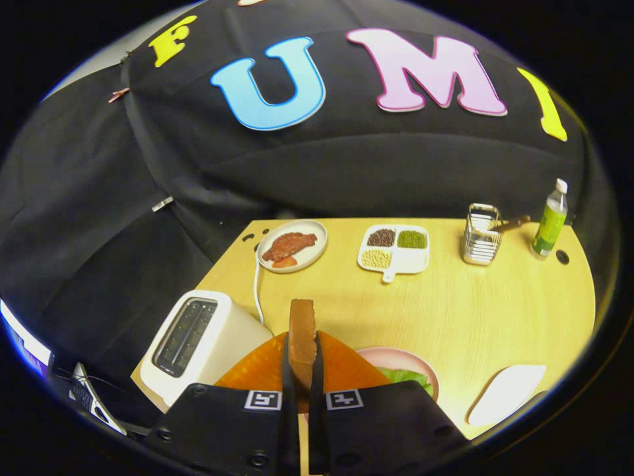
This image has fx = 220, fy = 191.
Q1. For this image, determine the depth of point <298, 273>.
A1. 20.2 in

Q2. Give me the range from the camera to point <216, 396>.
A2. 2.2 in

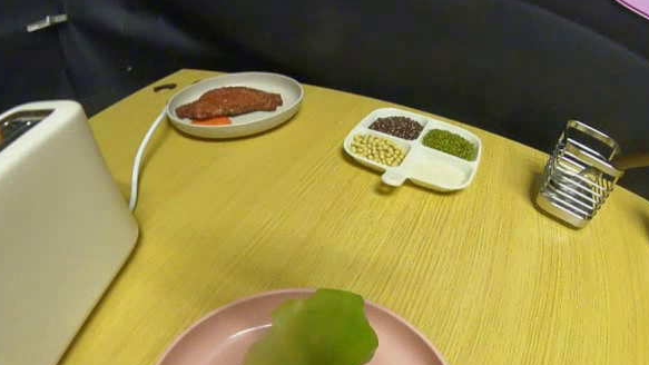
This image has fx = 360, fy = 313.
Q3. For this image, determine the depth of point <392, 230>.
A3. 13.3 in

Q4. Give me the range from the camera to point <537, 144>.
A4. 22.1 in

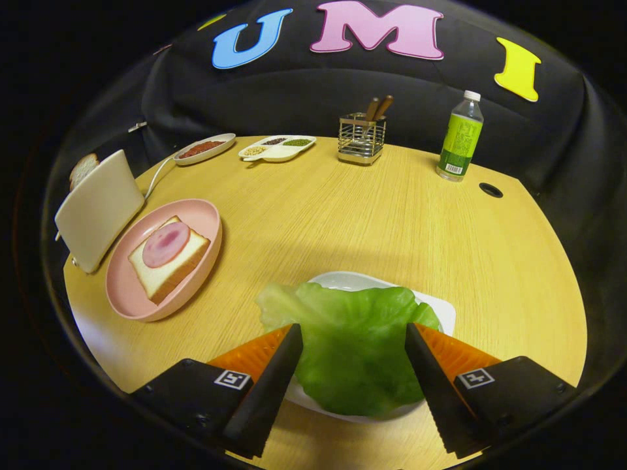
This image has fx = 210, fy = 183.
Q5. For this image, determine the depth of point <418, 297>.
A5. 6.7 in

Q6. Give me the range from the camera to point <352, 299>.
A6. 6.0 in

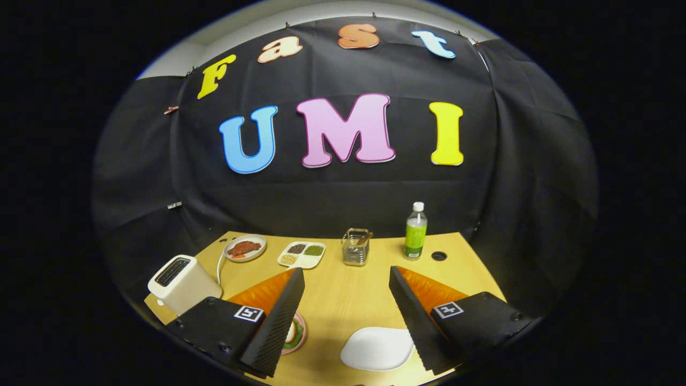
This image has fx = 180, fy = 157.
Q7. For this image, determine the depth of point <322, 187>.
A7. 28.3 in

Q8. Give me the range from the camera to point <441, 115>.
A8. 22.6 in

